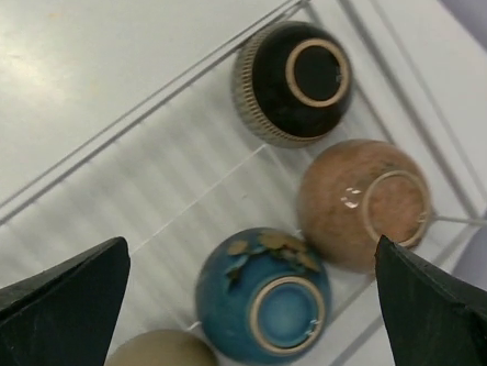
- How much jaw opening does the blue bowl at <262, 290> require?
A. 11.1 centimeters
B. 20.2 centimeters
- A
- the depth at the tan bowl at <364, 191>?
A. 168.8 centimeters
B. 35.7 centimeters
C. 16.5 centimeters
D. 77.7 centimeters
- B
